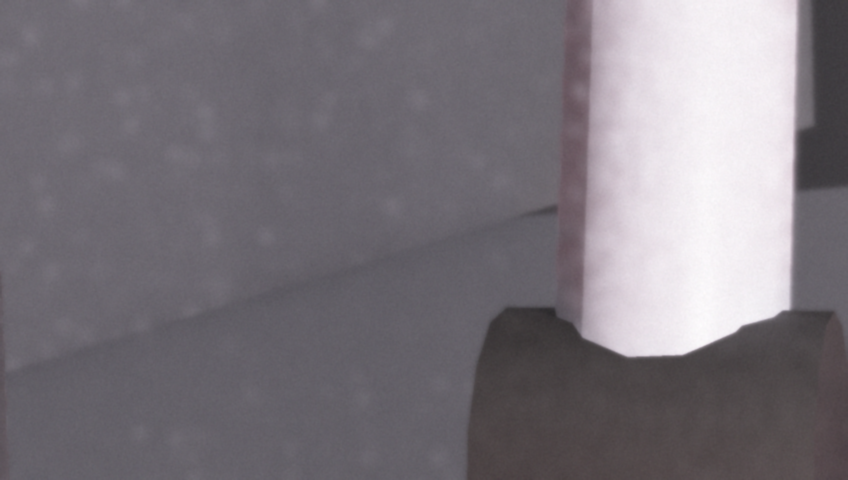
- hey which is further back, point (10, 36) or point (771, 142)
Use a full sentence.
- Measured from the camera, the farther of point (10, 36) and point (771, 142) is point (10, 36).
- Please tell me the depth of point (711, 249) as seen from the camera. Use a full sentence.
- The range from the camera to point (711, 249) is 663mm.
- How far away from the viewer does point (325, 184) sit? Use a full sentence.
- Along the camera's viewing axis, point (325, 184) is 4813mm out.
- What distance is point (726, 269) from the camera at? Use a full sentence.
- From where the picture was taken, point (726, 269) is about 663mm away.
- Point (721, 242) is how far from the camera? Use a full sentence.
- The estimated depth of point (721, 242) from the camera is 663mm.
- Tell me the distance from the viewpoint to point (805, 116). Use a full sentence.
- Point (805, 116) is at a depth of 6178mm.
